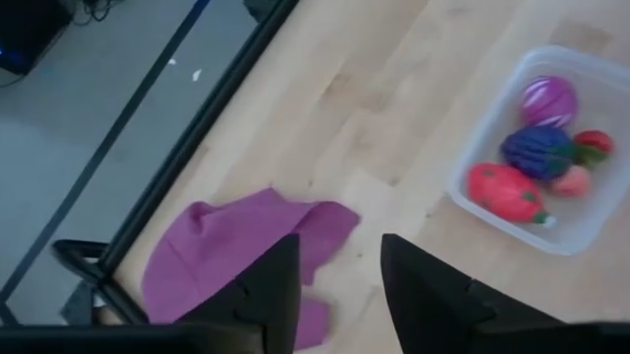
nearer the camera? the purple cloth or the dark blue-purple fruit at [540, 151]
dark blue-purple fruit

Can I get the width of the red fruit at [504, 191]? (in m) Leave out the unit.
0.044

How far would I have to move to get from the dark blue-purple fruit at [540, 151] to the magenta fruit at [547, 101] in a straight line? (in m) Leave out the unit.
0.049

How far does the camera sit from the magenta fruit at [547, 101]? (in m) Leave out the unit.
0.325

